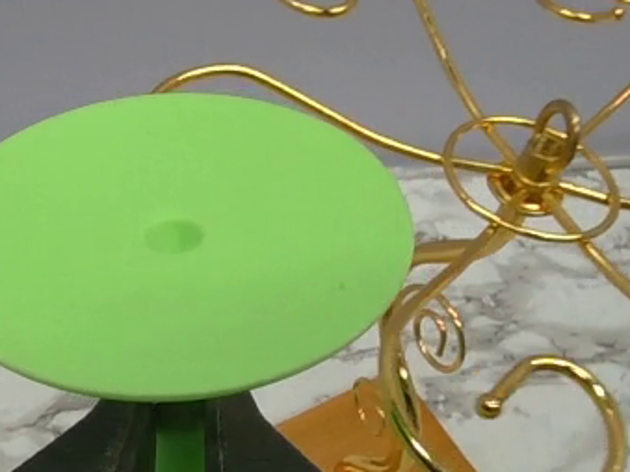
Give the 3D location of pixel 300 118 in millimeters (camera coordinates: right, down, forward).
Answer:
(-3, -21, 130)

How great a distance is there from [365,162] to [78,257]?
49mm

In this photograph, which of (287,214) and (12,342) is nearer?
(12,342)

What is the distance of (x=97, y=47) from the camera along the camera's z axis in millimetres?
540

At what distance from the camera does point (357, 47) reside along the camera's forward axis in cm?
60.7

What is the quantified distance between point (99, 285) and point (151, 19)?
0.474m

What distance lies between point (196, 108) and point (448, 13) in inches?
20.19

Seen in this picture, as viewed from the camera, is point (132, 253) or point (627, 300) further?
point (627, 300)

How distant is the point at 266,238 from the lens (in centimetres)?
10.9

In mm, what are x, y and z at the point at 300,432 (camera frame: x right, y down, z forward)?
(-10, 134, 495)

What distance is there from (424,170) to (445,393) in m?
0.245

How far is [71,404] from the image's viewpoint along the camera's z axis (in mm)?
497

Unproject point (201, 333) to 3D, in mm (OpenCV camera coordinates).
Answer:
(-15, 13, 96)

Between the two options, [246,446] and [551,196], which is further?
[551,196]

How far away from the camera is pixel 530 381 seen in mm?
587

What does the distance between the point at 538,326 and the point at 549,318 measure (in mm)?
15

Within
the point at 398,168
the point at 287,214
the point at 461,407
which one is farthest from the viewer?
the point at 398,168

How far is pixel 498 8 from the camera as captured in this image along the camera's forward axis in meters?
0.613

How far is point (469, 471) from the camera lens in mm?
502

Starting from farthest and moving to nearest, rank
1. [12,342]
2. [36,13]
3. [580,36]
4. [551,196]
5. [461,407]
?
[580,36]
[461,407]
[36,13]
[551,196]
[12,342]

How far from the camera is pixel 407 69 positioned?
640mm

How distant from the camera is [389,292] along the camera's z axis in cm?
10.2

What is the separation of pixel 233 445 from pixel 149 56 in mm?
507
